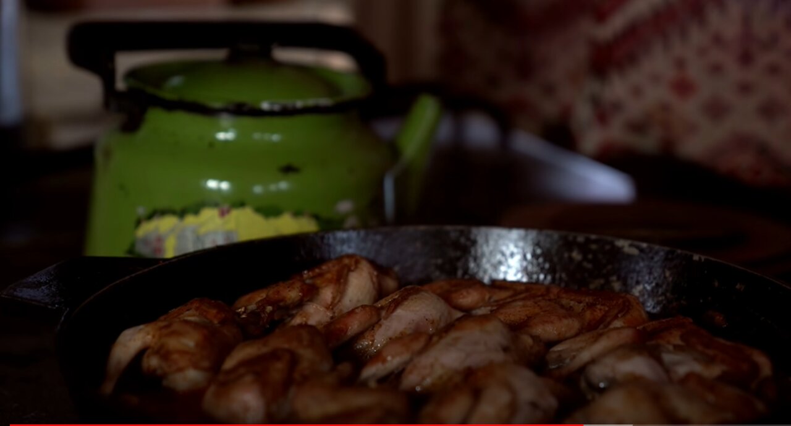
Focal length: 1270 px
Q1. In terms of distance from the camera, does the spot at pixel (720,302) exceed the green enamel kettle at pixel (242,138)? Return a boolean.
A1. False

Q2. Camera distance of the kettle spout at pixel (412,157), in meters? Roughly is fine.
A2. About 0.85 m

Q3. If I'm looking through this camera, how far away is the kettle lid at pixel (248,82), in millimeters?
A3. About 775 mm

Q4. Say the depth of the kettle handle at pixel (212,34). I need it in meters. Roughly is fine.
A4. About 0.80 m

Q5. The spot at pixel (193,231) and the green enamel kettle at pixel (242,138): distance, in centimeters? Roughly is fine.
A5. About 6 cm

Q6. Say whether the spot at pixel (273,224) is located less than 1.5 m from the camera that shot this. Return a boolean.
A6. True

